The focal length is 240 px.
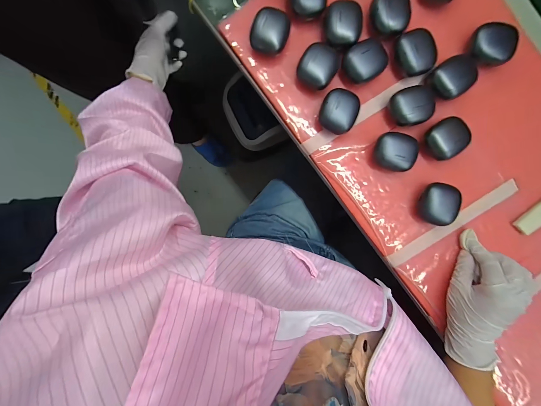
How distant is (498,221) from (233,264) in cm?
39.3

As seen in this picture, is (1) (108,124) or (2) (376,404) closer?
(2) (376,404)

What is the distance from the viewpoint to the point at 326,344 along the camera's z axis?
0.23 m

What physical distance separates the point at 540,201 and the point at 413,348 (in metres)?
0.30

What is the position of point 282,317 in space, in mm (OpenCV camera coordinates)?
(7, 69, 142)

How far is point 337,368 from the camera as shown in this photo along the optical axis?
0.716 ft

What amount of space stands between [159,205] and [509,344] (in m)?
0.53

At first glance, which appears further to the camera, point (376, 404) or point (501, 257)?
point (501, 257)

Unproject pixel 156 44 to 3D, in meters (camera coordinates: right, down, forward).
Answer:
(-0.194, -0.270, 0.401)

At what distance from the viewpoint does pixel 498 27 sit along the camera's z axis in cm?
30.9

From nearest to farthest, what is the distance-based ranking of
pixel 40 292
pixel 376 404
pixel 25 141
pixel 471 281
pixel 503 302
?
pixel 40 292, pixel 376 404, pixel 503 302, pixel 471 281, pixel 25 141

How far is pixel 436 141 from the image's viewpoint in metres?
0.32

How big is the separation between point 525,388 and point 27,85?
222.4 cm

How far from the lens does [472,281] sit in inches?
12.69

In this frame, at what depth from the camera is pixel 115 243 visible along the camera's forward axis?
171 mm

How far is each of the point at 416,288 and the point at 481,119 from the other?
0.26m

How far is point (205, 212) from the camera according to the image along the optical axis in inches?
43.14

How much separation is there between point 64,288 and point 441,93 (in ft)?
1.46

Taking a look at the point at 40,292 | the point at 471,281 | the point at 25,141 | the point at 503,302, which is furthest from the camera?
the point at 25,141

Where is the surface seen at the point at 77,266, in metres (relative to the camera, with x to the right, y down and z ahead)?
(-0.124, 0.041, 0.151)

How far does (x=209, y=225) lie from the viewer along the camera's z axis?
1.10 m

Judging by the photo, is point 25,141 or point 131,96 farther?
point 25,141

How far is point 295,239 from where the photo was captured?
464 mm
